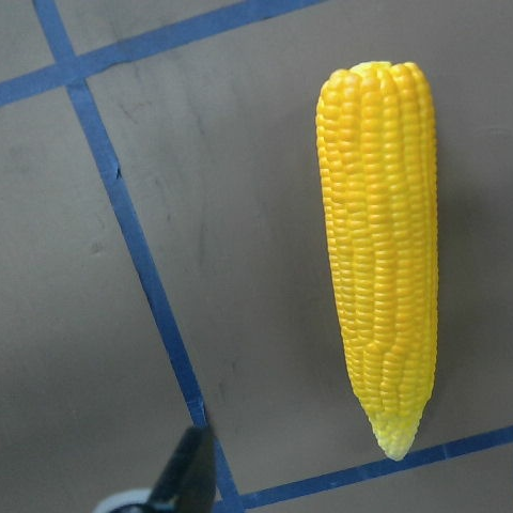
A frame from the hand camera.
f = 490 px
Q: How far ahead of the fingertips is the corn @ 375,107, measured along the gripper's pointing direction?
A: ~4 cm.
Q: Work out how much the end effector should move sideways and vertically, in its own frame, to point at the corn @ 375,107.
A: Right by 1 cm, then up by 11 cm.
